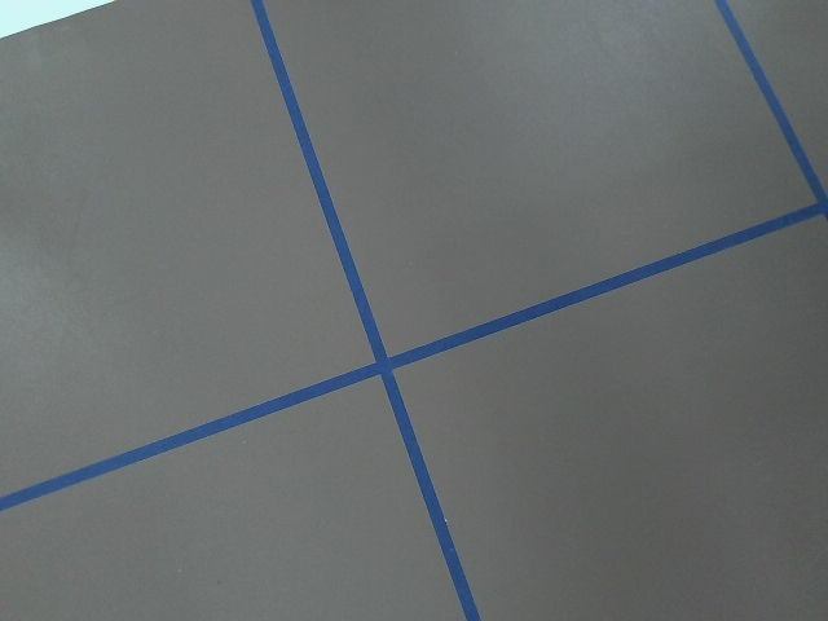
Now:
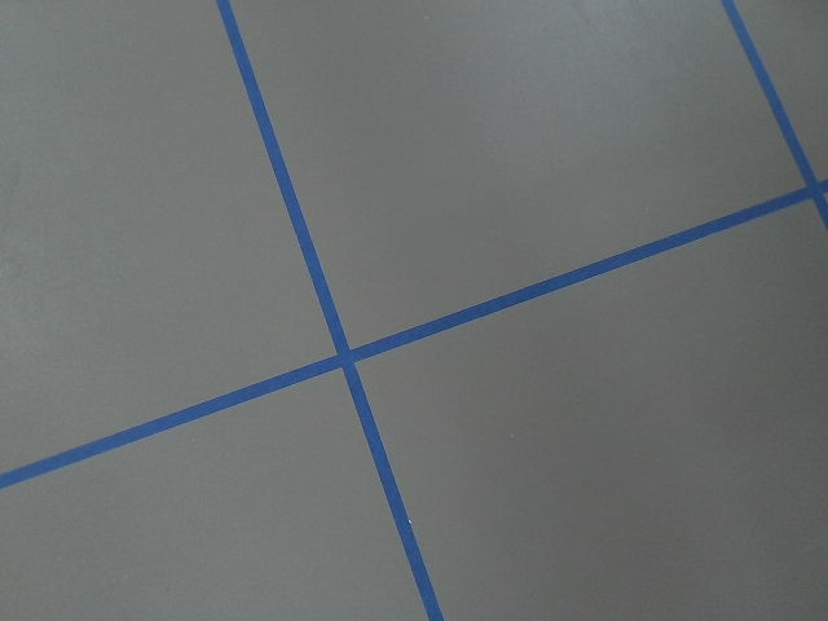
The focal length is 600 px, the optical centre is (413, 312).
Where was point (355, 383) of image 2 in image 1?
[393, 390]
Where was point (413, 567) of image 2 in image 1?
[449, 564]
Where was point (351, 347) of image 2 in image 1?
[389, 355]
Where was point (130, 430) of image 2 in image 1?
[183, 433]
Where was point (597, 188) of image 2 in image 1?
[618, 206]
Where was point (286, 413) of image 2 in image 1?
[329, 417]
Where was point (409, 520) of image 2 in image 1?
[445, 519]
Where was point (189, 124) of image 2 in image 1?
[239, 152]
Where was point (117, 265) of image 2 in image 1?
[173, 281]
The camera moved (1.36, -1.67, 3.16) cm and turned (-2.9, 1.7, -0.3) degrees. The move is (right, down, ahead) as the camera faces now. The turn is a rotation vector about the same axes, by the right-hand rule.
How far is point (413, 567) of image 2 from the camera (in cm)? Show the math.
Same point in image 1: (449, 564)
Lens distortion: small
With the camera's turn undone = (449, 564) rotated by (2.9, -1.7, 0.3) degrees = (429, 529)
Disparity in y = 529 − 567 = -38 px
Pixels from centre = 529 − 312 = 217 px
Depth = (focal length × move down − pixels from centre × move ahead) / disparity = (600 × (-1.67) − 217 × 3.16) / (-38) = (-1002 − 685.72) / (-38) = -1687.72 / (-38) = 44.4 cm
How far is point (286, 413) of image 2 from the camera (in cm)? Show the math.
Same point in image 1: (329, 417)
Lens distortion: small
With the camera's turn undone = (329, 417) rotated by (2.9, -1.7, 0.3) degrees = (311, 386)
Disparity in y = 386 − 413 = -27 px
Pixels from centre = 386 − 312 = 74 px
Depth = (focal length × move down − pixels from centre × move ahead) / disparity = (600 × (-1.67) − 74 × 3.16) / (-27) = (-1002 − 233.84) / (-27) = -1235.84 / (-27) = 45.8 cm
